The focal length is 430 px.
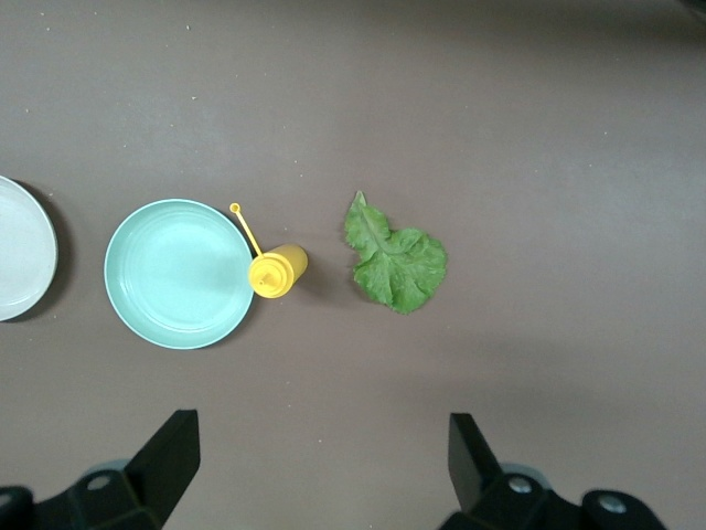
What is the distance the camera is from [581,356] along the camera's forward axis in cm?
59.7

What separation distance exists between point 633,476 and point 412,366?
0.37 meters

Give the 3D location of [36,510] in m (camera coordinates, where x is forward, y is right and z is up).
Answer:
(0.103, -0.077, -0.059)

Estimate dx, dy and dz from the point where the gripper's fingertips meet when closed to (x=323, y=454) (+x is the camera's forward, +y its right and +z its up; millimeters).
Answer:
(447, -35, -210)

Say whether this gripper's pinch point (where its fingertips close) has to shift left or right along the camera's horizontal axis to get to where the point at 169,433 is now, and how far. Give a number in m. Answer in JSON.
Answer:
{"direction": "left", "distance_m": 0.047}

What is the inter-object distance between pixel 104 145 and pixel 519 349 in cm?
62.8

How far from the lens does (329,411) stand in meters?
0.60

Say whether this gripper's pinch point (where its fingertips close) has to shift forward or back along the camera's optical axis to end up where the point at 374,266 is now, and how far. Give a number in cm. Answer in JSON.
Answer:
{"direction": "forward", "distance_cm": 40.1}

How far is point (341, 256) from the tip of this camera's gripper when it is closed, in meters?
0.42

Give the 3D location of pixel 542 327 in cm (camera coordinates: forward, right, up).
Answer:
(59.2, 25.9, -8.4)

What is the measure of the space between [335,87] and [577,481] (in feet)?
2.14

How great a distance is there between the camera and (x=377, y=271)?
1.850 feet

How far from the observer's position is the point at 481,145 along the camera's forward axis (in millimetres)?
565

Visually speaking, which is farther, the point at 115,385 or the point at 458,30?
the point at 115,385

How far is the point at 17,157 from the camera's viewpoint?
1.852 feet

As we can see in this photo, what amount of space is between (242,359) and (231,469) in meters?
0.17

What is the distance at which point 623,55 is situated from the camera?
1.817ft

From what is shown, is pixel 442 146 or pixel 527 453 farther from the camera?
pixel 527 453

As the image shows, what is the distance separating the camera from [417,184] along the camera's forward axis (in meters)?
0.57

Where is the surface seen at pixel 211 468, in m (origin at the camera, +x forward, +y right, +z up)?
(0.613, -0.209, -0.292)

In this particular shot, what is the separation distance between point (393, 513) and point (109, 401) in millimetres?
440

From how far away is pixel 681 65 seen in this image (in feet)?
1.82

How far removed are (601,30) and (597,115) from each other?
4.23 inches

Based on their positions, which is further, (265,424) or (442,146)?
(265,424)

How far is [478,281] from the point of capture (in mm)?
585
